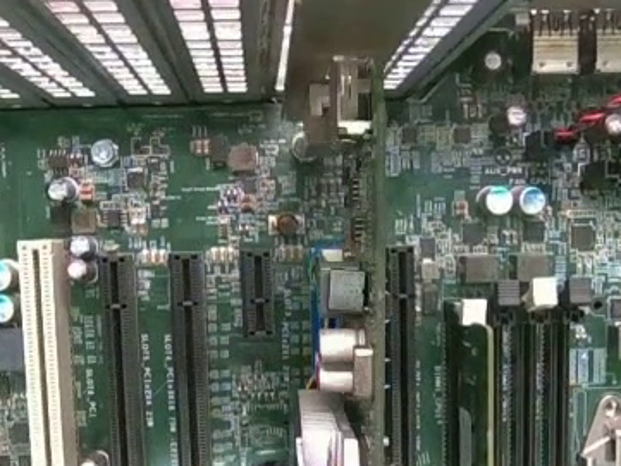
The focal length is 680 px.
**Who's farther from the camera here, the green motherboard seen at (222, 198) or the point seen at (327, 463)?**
the green motherboard

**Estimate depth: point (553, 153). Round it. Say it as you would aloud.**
twenty-one centimetres

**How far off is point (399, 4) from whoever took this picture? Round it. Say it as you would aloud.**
eleven centimetres

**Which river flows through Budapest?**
the Danube

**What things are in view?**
motherboard, slots, upright circuit card, capacitors, wires, metal covers

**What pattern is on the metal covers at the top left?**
rows of small holes

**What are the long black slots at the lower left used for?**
plugging in expansion cards

